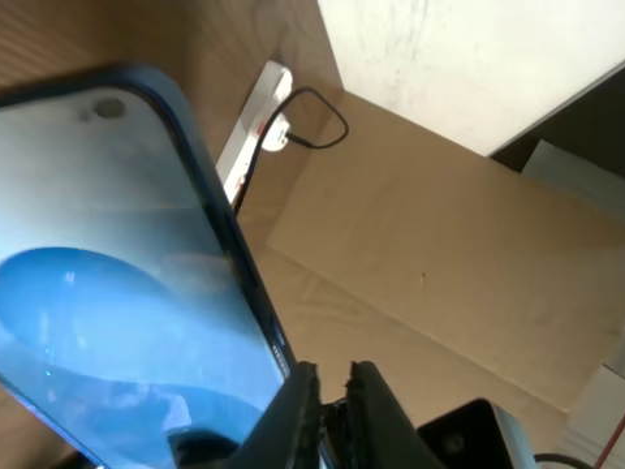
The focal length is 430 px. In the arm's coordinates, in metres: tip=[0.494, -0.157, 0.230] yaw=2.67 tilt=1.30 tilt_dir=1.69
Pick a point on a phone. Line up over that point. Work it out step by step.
Phone: pixel (85, 279)
Going straight down, the gripper lands at: (252, 345)
Offset right in the image ≈ -0.002 m
Offset up in the image ≈ 0.013 m
Image right, in the arm's axes = (cos(yaw), sin(yaw)) = (cos(2.67), sin(2.67)) = (-0.891, 0.454)
Image up, in the arm's axes = (-sin(yaw), cos(yaw)) = (-0.454, -0.891)
Move = offset right × image right + offset up × image up = -0.002 × (-0.891, 0.454) + 0.013 × (-0.454, -0.891) = (-0.004, -0.012) m
Target = tip + move = (0.494, -0.157) + (-0.004, -0.012) = (0.490, -0.169) m
Length of the move = √((-0.004)² + (-0.012)²) = 0.013 m
Lined up before the move (within 0.02 m)? 0.013 < 0.02, so yes
